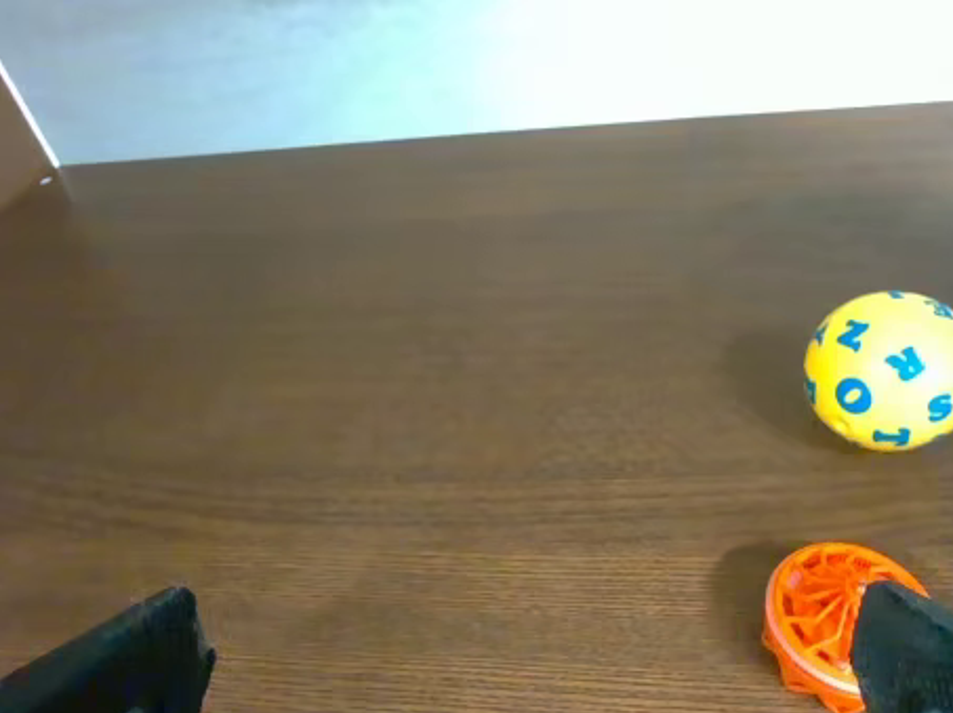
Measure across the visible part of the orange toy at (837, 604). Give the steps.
Real size ≈ 5.3 cm
Edges: (791, 689), (868, 549)
Size in pixels = √((868 - 791)² + (689 - 549)²) = 160 px
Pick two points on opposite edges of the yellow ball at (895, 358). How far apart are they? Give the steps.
Real size ≈ 6.3 cm
Edges: (895, 291), (895, 451)
Size in pixels = 451 - 291 = 160 px
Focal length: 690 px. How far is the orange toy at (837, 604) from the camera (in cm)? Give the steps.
Distance from the camera = focal length · real size / size in pixels = 690 · 5.3 / 160 = 22.9 cm
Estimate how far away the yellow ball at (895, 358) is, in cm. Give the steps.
Distance from the camera = focal length · real size / size in pixels = 690 · 6.3 / 160 = 27.2 cm
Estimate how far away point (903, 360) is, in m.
0.252
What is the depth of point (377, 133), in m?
0.612
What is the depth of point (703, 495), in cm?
28.5
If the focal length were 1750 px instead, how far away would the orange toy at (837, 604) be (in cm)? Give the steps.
Distance from the camera = focal length · real size / size in pixels = 1750 · 5.3 / 160 = 58.0 cm
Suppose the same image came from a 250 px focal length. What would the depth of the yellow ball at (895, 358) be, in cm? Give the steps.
Distance from the camera = focal length · real size / size in pixels = 250 · 6.3 / 160 = 9.8 cm
